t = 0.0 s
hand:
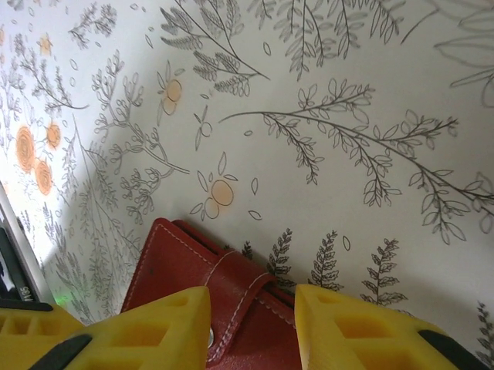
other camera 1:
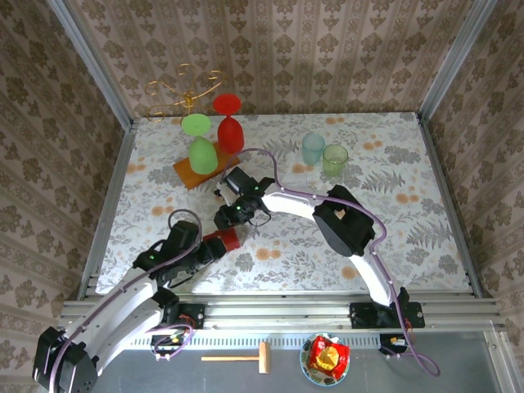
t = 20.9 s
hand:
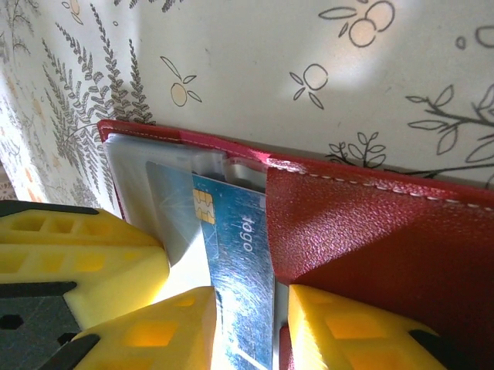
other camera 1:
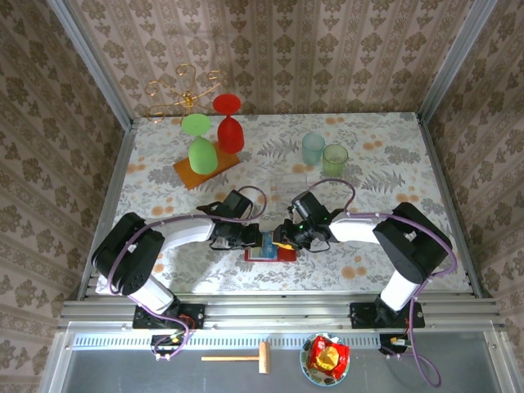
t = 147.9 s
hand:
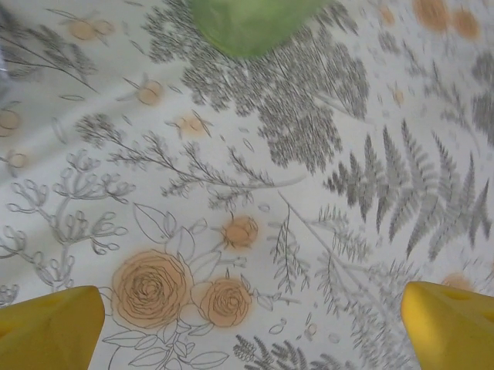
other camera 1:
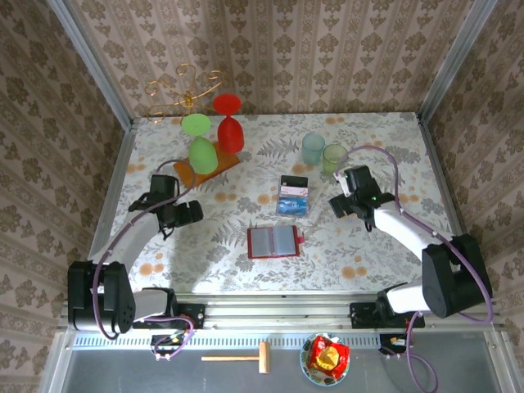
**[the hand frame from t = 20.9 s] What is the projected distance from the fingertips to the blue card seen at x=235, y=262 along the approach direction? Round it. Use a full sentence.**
Along the gripper's pointing direction, the blue card seen at x=235, y=262 lies ahead of the fingertips by 1 cm.

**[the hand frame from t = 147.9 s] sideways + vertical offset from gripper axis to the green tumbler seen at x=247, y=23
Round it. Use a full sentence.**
For the TCP to aim directly at the green tumbler seen at x=247, y=23, the required in-plane correction is 0 cm left and 8 cm up.

